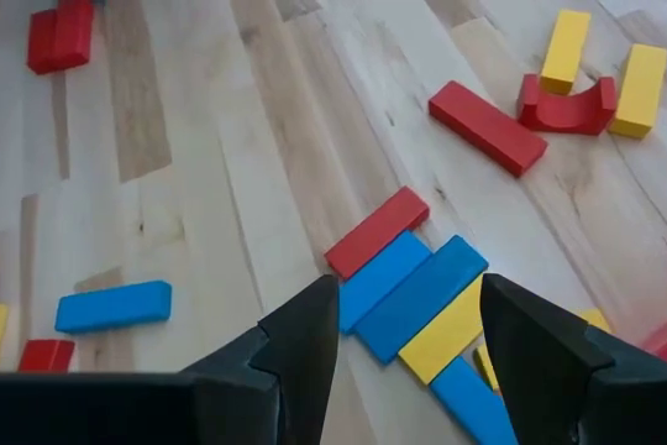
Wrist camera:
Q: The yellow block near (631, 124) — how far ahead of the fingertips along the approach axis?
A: Looks like 19.4 cm.
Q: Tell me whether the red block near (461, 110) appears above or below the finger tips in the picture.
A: The red block near (461, 110) appears above the finger tips in the picture.
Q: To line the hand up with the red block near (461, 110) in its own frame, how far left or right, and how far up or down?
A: It's 5.8 cm right and 3.0 cm up.
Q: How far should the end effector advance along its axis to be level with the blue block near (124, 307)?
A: It's 13.8 cm.
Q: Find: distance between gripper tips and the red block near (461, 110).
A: I estimate 22.9 cm.
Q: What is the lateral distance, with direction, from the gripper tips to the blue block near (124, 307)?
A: It's 17.8 cm left.
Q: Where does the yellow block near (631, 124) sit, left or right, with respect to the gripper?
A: Should be right.
